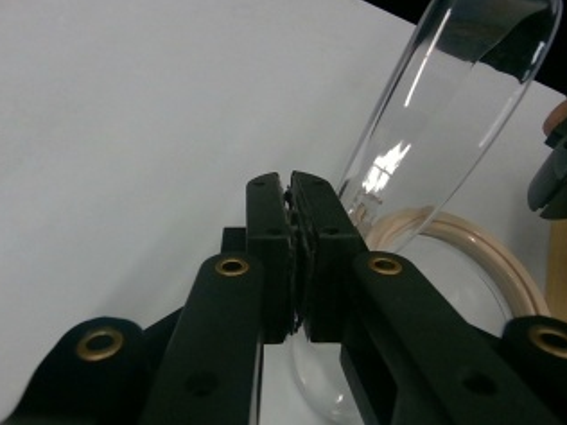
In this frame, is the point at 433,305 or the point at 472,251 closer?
the point at 433,305

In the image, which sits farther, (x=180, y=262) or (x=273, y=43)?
(x=273, y=43)

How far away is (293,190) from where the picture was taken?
12.1 centimetres

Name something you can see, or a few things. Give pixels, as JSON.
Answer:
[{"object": "jar", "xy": [435, 128]}]

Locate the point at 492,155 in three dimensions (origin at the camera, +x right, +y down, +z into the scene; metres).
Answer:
(0.188, -0.052, 0.363)

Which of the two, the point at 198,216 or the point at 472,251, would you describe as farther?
the point at 198,216

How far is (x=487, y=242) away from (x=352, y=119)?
0.197 metres

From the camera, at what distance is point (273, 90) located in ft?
1.110

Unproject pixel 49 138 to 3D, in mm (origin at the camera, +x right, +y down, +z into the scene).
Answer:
(-158, -50, 250)

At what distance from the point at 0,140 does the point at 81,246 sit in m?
0.098

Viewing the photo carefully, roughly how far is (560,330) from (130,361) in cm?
6.6

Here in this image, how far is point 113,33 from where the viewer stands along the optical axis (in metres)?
0.327

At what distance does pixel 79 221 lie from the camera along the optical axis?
0.224 m

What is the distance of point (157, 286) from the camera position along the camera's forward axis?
0.216 m

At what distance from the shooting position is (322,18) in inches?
16.80

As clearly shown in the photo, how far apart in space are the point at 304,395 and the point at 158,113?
0.218 meters

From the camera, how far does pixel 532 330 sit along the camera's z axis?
0.063 m

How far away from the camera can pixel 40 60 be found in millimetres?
288
